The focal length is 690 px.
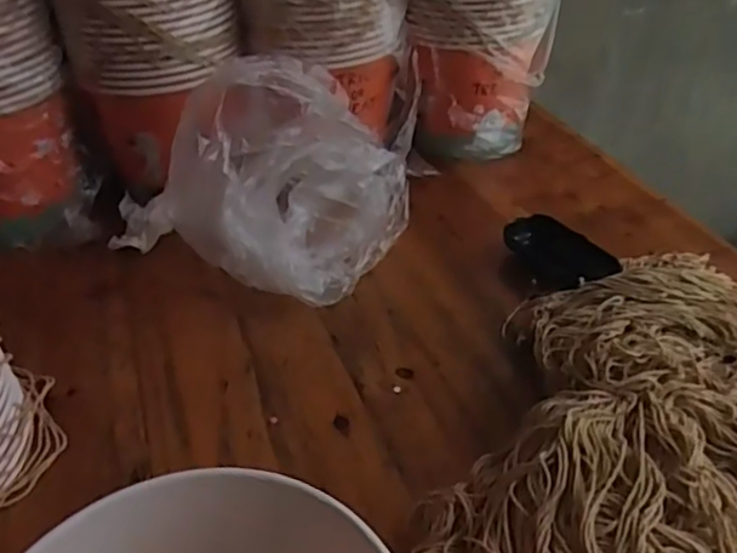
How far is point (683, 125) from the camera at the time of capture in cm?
100.6

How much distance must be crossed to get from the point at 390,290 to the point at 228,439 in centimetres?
19.3

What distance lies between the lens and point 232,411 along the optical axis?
48.9cm

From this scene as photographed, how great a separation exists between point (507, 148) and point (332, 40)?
0.801ft

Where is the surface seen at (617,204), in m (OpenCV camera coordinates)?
(0.244, -0.071, 0.676)

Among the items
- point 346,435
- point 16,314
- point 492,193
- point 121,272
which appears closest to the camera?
point 346,435

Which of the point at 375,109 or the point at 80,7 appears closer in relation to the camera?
the point at 80,7

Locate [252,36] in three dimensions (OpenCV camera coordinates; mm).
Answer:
(-107, -221, 637)

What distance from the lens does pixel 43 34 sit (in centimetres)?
57.8

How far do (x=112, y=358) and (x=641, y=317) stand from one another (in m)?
0.389

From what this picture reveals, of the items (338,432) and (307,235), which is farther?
(307,235)

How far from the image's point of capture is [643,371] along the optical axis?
0.409 metres

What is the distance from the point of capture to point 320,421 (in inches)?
18.98

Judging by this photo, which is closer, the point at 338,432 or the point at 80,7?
the point at 338,432

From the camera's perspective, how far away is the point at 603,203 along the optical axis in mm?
683

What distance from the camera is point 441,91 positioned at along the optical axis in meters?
0.716

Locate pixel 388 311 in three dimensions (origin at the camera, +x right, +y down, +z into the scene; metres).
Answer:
(0.017, 0.029, 0.570)

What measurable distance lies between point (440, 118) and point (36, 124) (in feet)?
1.283

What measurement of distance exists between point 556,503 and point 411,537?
92mm

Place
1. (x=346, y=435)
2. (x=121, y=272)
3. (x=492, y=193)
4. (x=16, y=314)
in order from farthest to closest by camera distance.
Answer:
(x=492, y=193)
(x=121, y=272)
(x=16, y=314)
(x=346, y=435)

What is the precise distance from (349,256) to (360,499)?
9.22 inches

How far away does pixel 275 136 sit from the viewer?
575 millimetres

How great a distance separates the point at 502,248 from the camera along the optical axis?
2.033 feet
